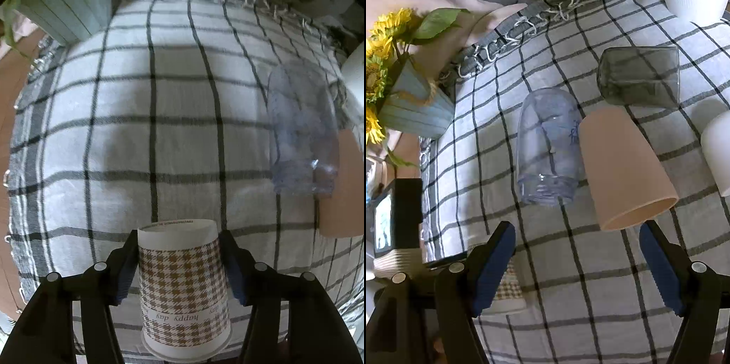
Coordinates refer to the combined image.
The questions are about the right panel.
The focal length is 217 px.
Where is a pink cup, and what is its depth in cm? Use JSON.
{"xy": [626, 168], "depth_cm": 17.2}
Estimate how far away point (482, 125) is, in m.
0.347
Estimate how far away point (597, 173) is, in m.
0.187
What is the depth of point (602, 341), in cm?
18.5
